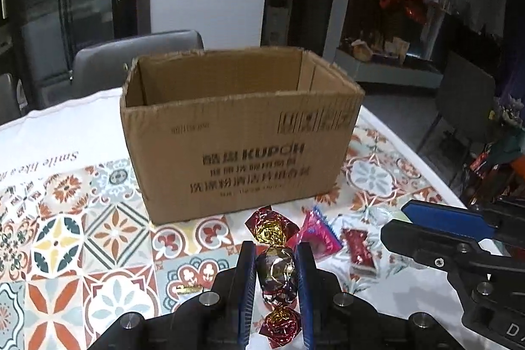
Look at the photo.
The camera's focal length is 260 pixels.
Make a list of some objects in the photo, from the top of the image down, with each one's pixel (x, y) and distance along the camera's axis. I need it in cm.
- red balloon: [416, 10], 186.1 cm
- gray chair: [106, 65], 51.4 cm
- gray chair: [465, 95], 109.2 cm
- cardboard box: [208, 133], 21.3 cm
- pink candy packet: [315, 230], 26.3 cm

